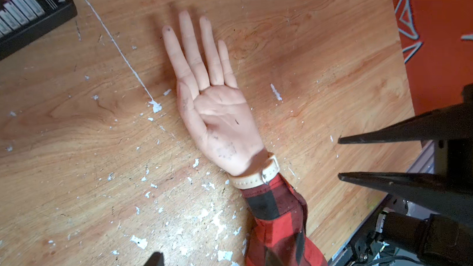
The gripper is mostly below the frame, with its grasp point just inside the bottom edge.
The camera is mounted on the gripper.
What's the sideways correction so the jaws line up with the plaid sleeve located at column 278, row 205?
A) 76 mm right
B) 76 mm left
A) 76 mm right
Tell me whether the jaws would still fall short of the plaid sleeve located at column 278, row 205 once pushed 160 mm along their axis.
A) No
B) Yes
A) No
depth from camera for the watch located at column 245, row 182
A) 423 mm
B) 225 mm
B) 225 mm
How far should you strafe to line up with the watch located at column 245, row 182?
A) 37 mm left
B) 37 mm right
B) 37 mm right
